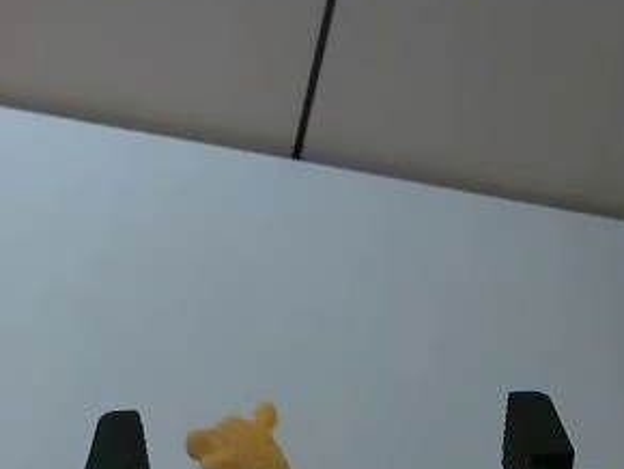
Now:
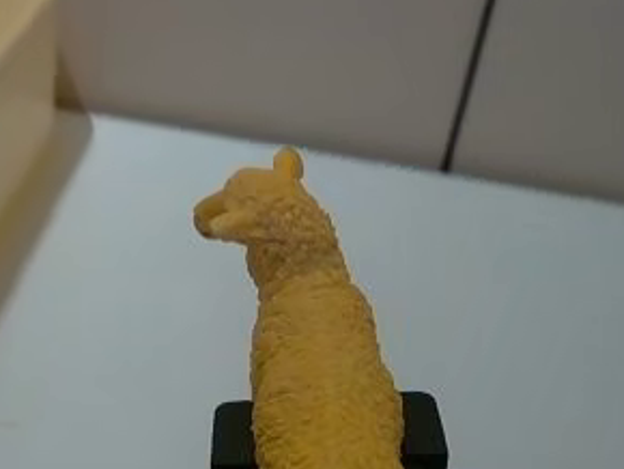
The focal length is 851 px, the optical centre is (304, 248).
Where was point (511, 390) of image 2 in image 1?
[342, 361]
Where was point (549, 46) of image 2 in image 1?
[388, 41]
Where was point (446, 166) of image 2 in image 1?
[297, 153]
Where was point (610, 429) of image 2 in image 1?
[430, 395]
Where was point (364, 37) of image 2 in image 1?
[215, 27]
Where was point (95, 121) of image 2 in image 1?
out of view
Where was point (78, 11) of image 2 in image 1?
out of view
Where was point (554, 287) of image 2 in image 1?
[390, 266]
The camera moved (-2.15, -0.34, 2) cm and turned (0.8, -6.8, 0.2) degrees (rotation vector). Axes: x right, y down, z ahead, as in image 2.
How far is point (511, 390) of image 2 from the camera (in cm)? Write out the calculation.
In image 1: (342, 361)
Lens distortion: small
With the camera's turn undone = (342, 361) rotated by (-0.8, 6.8, -0.2) degrees = (445, 374)
Disparity in x = 445 - 511 = -66 px
Pixels from centre = 445 - 304 = 141 px
Depth = (focal length * move right - pixels from centre * move ahead) / disparity = (851 * (-2.15) - 141 * 2) / (-66) = (-1829.65 - 282) / (-66) = -2111.65 / (-66) = 32.0 cm
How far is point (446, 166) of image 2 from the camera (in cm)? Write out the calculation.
In image 1: (297, 153)
Lens distortion: small
With the camera's turn undone = (297, 153) rotated by (-0.8, 6.8, -0.2) degrees = (398, 164)
Disparity in x = 398 - 446 = -48 px
Pixels from centre = 398 - 304 = 94 px
Depth = (focal length * move right - pixels from centre * move ahead) / disparity = (851 * (-2.15) - 94 * 2) / (-48) = (-1829.65 - 188) / (-48) = -2017.65 / (-48) = 42.0 cm
